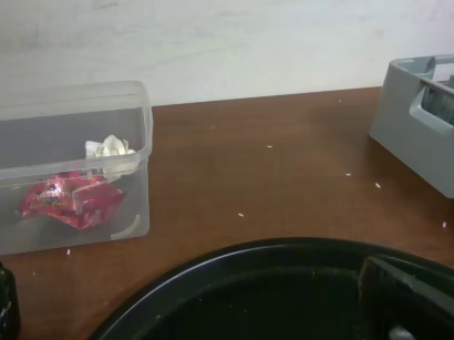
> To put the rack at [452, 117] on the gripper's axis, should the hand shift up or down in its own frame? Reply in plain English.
The gripper should go down.
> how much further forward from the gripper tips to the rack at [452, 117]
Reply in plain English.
28 cm.
